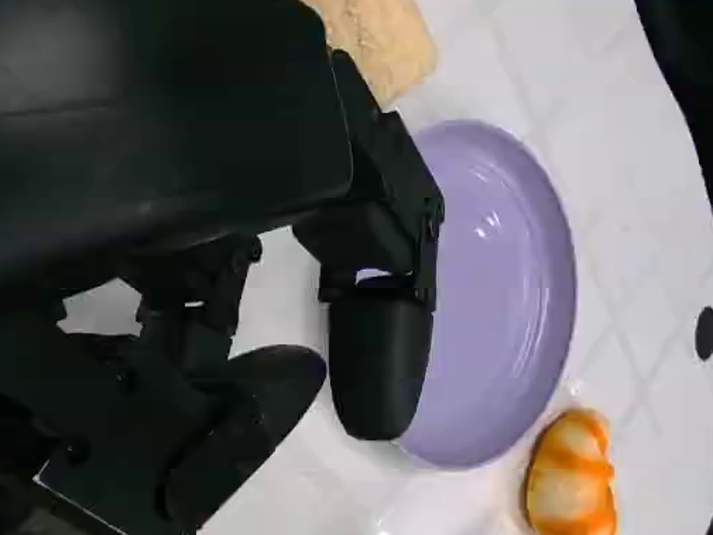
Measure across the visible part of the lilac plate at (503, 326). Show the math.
Real span ≈ 20.1 cm
Edge pixels: (482, 464), (500, 130)
Apparent span = √((500 − 482)² + (464 − 130)²) = 334 px
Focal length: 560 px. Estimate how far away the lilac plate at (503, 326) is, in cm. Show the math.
Distance from the camera = focal length × real span ÷ apparent span = 560 × 20.1 ÷ 334 = 33.7 cm
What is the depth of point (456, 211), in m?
0.33
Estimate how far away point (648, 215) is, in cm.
48.5
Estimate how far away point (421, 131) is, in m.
0.29
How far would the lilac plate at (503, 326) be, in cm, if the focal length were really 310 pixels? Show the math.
Distance from the camera = focal length × real span ÷ apparent span = 310 × 20.1 ÷ 334 = 18.7 cm
